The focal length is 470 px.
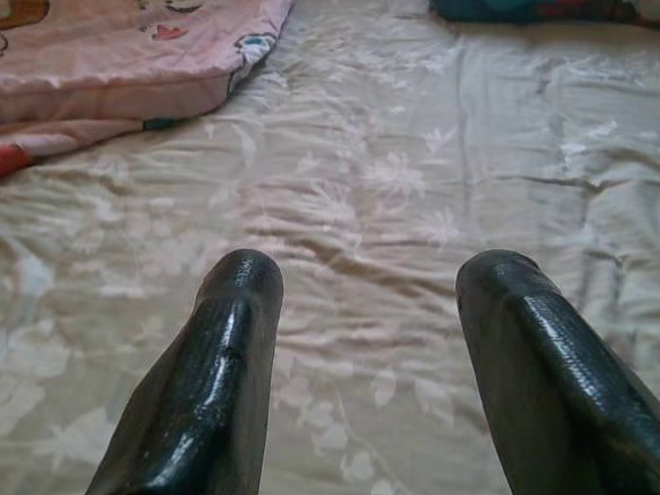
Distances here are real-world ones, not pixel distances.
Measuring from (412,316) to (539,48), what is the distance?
67.6 centimetres

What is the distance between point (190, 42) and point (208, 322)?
2.817 ft

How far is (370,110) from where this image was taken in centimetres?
70.6

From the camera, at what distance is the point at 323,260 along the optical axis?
487 mm

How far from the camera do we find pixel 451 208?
547 mm

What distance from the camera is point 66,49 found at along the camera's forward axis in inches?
31.06

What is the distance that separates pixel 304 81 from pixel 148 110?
0.261m

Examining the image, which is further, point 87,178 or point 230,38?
point 230,38

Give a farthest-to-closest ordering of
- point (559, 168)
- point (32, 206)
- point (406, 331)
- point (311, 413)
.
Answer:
point (559, 168)
point (32, 206)
point (406, 331)
point (311, 413)

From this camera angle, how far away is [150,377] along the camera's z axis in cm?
6.6

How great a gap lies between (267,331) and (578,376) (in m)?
0.052

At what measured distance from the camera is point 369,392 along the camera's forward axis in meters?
0.379

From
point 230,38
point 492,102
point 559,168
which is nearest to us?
point 559,168

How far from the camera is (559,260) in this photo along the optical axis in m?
0.485

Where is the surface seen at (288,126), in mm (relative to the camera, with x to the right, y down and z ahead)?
(-62, -176, 672)

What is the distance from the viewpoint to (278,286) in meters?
0.104

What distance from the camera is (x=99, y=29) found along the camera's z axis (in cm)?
84.5

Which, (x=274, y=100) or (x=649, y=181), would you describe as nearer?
(x=649, y=181)

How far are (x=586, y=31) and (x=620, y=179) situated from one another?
47.5cm

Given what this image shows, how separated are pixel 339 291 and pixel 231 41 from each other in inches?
21.79

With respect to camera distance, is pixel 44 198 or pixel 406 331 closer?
pixel 406 331

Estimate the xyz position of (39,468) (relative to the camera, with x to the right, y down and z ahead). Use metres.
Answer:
(-0.211, 0.160, 0.333)

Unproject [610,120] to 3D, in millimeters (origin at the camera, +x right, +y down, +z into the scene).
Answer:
(421, -192, 681)
